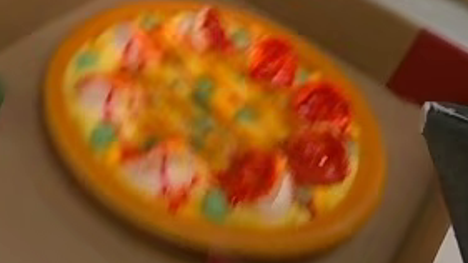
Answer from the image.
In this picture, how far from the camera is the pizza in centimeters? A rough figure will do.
31 cm.
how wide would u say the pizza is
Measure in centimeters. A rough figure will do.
16 cm.
